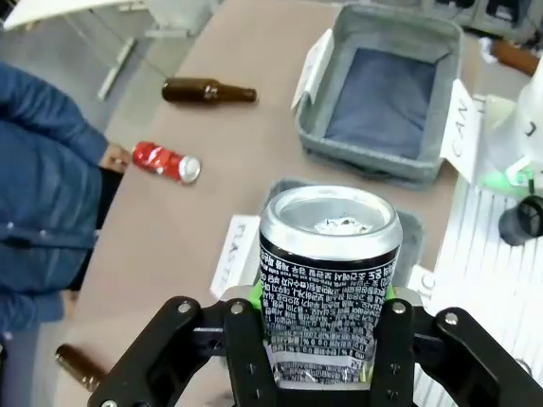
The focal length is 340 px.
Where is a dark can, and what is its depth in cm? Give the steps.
Position in the image: (327, 284)
Edge pixels: (262, 286), (388, 289)
Span in the image = √((388 - 262)² + (289 - 286)²) = 126 px
Actual span ≈ 4.0 cm
Depth = focal length · actual span / span in the image = 340 · 4.0 / 126 = 10.8 cm
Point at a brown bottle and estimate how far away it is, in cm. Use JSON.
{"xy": [208, 91], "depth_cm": 61.1}
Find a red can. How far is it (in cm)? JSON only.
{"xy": [165, 160], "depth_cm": 57.7}
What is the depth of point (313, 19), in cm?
68.4
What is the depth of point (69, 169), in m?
0.622
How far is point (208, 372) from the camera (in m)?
0.492
